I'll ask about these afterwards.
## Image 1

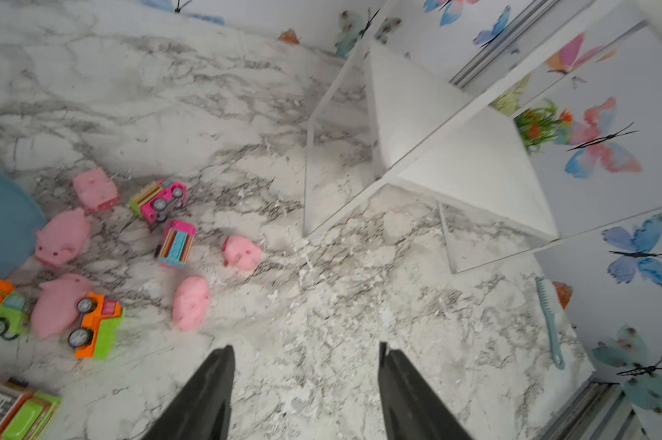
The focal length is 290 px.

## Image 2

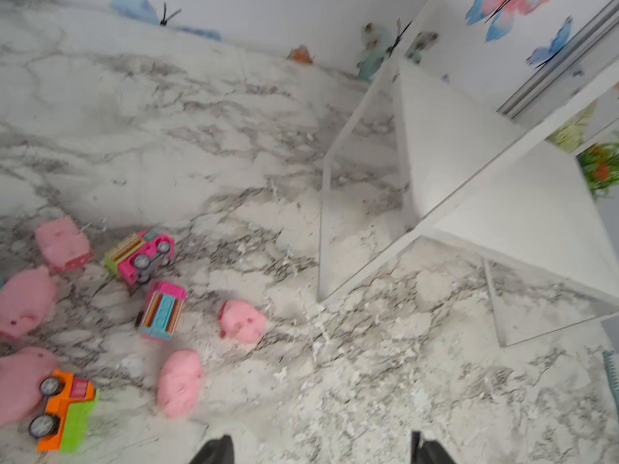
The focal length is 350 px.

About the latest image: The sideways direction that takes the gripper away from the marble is right.
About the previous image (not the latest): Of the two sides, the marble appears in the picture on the left.
